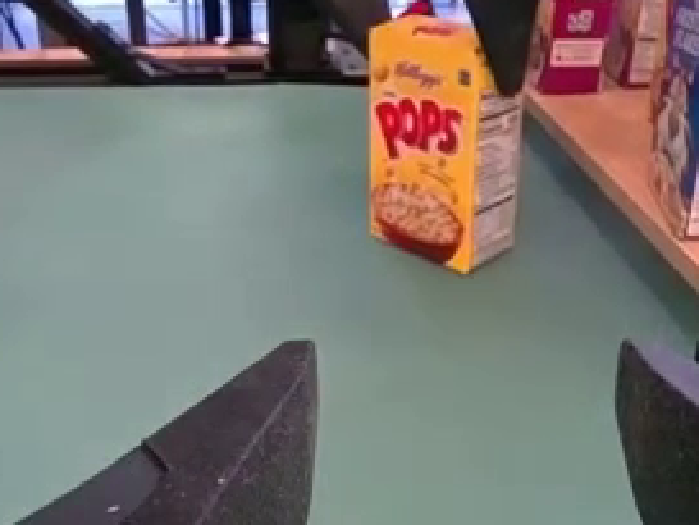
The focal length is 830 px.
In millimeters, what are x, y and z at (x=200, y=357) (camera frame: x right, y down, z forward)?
(-67, 43, 391)

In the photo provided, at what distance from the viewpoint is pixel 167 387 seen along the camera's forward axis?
371 mm

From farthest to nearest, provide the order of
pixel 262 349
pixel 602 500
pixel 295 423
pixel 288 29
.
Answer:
pixel 288 29 → pixel 262 349 → pixel 602 500 → pixel 295 423

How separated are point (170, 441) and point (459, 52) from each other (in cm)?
34.5

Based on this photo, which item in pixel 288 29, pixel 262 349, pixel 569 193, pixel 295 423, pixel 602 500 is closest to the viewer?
pixel 295 423

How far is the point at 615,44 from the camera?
0.574 metres

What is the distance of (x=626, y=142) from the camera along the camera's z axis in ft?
1.673

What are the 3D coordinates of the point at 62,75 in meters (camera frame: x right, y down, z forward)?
(-0.248, -0.163, 0.748)

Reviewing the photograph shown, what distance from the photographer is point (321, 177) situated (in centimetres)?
57.7

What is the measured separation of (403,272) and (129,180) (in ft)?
0.723

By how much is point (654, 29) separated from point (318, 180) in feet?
0.822

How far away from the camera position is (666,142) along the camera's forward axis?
41.4 cm

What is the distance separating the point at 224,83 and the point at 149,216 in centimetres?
26.6

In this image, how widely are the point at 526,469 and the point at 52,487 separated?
0.176 metres

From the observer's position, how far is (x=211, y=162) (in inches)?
23.73

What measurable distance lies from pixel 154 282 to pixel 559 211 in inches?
9.86

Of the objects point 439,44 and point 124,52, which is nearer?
point 439,44

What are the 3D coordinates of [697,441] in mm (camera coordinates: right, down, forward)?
(35, 18, 82)

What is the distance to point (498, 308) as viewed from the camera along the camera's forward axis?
1.398ft

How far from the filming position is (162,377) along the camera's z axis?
1.237 feet

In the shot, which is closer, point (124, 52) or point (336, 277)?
point (336, 277)

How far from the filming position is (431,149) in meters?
0.433

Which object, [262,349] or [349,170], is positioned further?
[349,170]
